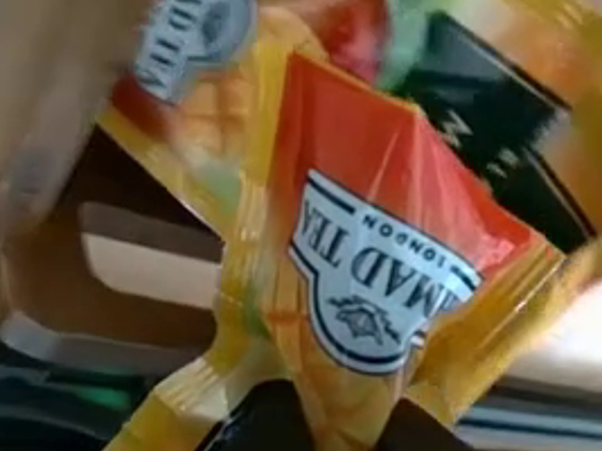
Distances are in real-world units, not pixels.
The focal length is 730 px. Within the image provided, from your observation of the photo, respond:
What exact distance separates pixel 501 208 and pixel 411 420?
30 millimetres

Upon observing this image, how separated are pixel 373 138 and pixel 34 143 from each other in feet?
0.163

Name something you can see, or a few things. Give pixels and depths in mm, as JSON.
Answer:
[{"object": "yellow-orange sachet", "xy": [382, 244], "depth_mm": 89}, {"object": "tray", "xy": [21, 152], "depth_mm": 106}]

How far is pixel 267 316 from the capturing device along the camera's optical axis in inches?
3.83

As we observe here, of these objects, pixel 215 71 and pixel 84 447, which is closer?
pixel 215 71

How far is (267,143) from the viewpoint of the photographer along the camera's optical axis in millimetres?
98

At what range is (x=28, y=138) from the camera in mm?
105

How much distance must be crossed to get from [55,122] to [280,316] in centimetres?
4.3

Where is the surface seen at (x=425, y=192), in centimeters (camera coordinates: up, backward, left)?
(0.4, -8.9, -1.5)

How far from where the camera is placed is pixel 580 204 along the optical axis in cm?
10.8

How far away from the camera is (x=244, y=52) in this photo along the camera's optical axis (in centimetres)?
10.4

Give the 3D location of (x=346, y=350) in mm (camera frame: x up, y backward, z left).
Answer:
(-15, -88, -5)

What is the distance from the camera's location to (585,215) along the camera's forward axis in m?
0.108

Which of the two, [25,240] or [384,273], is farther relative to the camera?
[25,240]

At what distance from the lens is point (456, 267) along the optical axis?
0.090m

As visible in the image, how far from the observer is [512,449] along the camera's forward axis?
37.9 cm

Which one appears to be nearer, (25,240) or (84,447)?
(25,240)

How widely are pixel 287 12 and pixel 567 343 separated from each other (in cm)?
26.5
